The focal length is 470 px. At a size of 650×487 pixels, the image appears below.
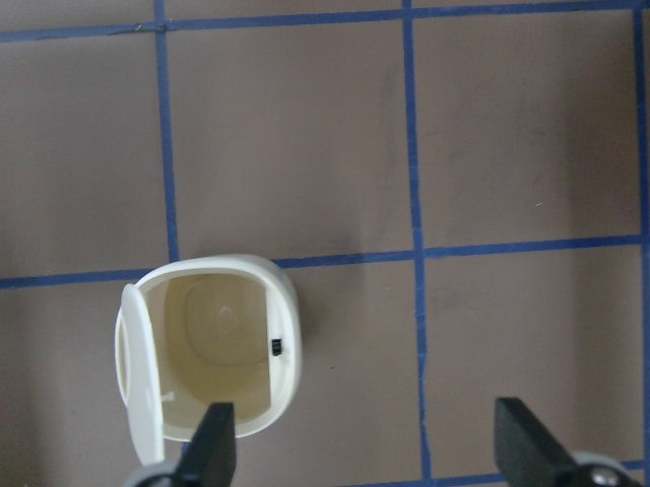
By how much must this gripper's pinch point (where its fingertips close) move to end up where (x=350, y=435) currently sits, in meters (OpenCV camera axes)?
(0.009, 0.140, 0.320)

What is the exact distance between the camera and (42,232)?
0.451 metres

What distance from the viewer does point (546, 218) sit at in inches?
18.78

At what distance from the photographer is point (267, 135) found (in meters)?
0.461

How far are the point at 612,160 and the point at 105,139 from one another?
0.505 m

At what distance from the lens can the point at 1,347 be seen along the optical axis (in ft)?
1.496

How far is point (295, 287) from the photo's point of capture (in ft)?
1.538

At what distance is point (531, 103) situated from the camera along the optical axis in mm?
471

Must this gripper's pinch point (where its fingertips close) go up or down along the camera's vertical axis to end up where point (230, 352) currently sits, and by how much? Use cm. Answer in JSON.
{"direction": "down", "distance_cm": 5.1}

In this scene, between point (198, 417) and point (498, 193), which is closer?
point (198, 417)

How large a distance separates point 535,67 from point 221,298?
1.273 feet

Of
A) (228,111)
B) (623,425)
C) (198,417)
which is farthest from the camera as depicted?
(623,425)

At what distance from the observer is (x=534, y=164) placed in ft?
1.555

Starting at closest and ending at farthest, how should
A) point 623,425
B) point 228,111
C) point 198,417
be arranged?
point 198,417, point 228,111, point 623,425

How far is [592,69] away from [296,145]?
0.309 meters

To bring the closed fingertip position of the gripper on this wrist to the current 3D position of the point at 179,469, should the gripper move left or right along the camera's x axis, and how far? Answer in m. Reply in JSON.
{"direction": "left", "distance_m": 0.046}

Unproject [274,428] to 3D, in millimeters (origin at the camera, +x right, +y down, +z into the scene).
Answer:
(-57, 191, 476)

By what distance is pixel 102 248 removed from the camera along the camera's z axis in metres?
0.455

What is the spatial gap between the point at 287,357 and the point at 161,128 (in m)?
0.261

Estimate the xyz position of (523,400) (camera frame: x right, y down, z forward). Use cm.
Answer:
(19.9, 16.6, 48.5)

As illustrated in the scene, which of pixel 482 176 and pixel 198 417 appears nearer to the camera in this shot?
pixel 198 417

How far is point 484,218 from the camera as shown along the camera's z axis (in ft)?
1.557

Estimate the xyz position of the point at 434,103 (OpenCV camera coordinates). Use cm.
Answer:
(10.2, -13.6, 46.6)

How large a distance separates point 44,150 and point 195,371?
25.5 centimetres

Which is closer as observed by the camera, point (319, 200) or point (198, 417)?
point (198, 417)

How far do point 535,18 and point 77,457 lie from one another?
24.97 inches

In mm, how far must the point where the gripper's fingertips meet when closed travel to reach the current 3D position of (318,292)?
312
